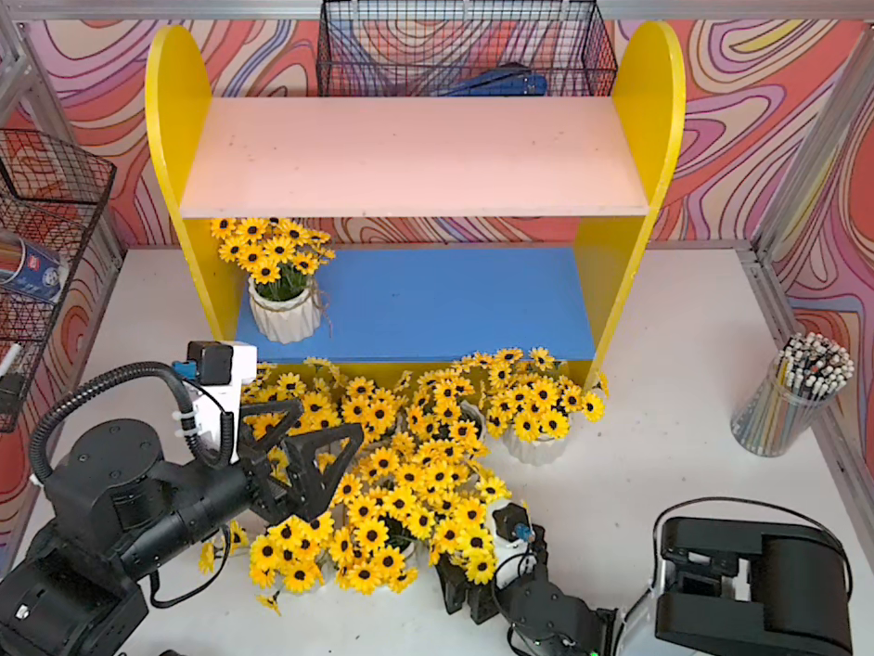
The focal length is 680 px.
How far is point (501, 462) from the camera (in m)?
0.972
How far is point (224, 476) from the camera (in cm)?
52.7
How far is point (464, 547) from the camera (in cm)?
75.2
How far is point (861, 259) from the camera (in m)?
1.003
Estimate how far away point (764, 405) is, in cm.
91.5
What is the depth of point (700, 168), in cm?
115.2
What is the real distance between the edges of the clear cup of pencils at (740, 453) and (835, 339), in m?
0.209
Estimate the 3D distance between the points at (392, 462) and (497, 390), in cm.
18.5
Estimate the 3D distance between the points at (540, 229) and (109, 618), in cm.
97.6
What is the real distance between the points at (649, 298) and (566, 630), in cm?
66.8
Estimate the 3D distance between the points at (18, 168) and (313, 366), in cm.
52.4
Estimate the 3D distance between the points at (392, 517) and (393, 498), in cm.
2.0
